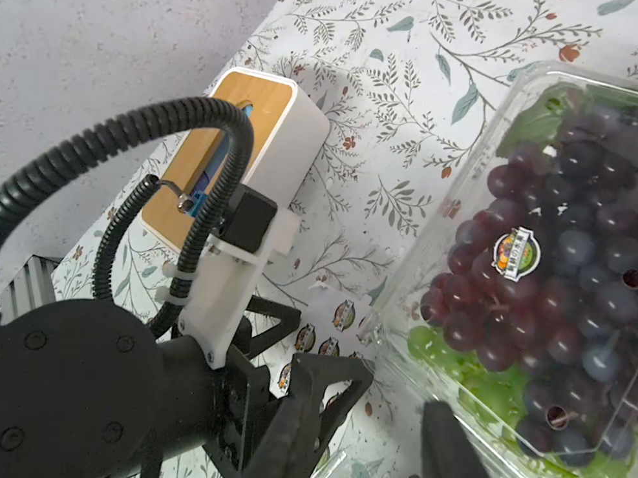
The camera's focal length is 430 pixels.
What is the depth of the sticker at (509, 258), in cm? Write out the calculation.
Physical size ≈ 2.3 cm
Edge pixels: (494, 267), (537, 243)
Size in pixels = √((537 - 494)² + (267 - 243)²) = 49 px
Distance from the camera = focal length × physical size / size in pixels = 430 × 2.3 / 49 = 20.2 cm
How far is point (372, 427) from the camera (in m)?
0.300
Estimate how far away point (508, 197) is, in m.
0.254
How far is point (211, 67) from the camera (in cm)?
66.1
